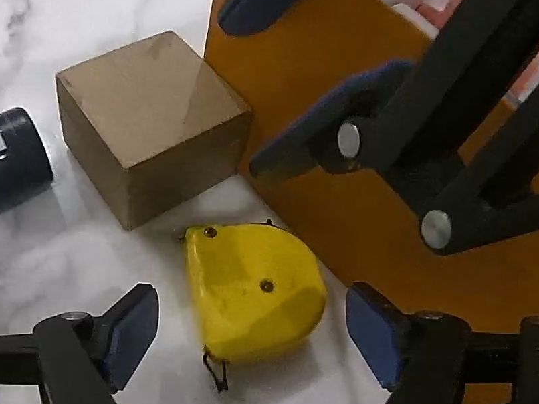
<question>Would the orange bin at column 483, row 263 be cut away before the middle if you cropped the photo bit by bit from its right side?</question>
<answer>yes</answer>
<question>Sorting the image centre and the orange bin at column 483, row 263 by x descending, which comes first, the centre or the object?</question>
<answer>the object</answer>
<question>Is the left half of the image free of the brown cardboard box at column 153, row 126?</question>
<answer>no</answer>
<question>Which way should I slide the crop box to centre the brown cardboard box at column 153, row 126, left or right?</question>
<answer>left</answer>
